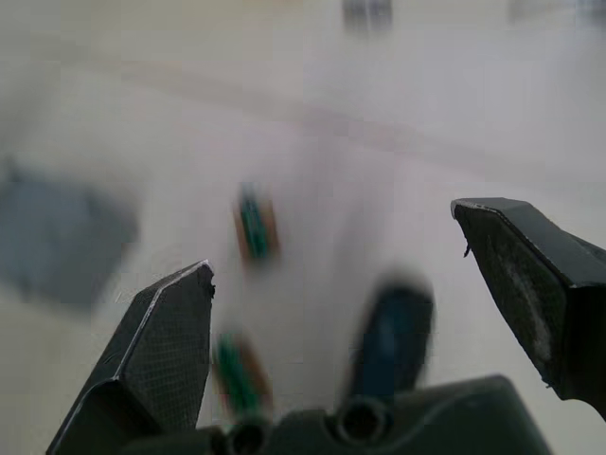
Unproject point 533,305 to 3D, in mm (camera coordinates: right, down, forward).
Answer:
(43, 15, 68)

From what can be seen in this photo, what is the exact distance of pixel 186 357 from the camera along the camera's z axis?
0.269 ft

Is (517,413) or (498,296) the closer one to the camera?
(517,413)

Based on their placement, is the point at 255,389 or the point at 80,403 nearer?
the point at 80,403

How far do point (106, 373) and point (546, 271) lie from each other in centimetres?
7.7

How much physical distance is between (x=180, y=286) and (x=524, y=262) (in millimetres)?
75

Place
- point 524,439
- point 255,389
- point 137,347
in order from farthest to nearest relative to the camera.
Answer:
point 255,389 → point 137,347 → point 524,439

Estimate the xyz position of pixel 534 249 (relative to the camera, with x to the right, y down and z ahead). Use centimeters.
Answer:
(4.2, 0.5, 6.7)

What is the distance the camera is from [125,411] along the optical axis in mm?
64

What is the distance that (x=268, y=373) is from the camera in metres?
0.219

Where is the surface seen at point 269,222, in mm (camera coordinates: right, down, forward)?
(-25, -2, 274)

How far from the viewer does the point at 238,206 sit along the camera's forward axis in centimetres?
28.1

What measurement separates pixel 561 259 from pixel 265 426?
0.186 feet

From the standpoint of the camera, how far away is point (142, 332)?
0.229 feet

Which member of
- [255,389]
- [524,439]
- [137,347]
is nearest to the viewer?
[524,439]

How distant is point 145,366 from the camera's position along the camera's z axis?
6.7cm

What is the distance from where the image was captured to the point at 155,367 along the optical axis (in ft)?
0.230

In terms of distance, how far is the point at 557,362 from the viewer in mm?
64

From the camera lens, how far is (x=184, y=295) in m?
0.091

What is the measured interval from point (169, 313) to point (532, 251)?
7.4cm

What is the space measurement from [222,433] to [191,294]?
4.4 cm

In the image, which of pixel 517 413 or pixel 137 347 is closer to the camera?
pixel 517 413
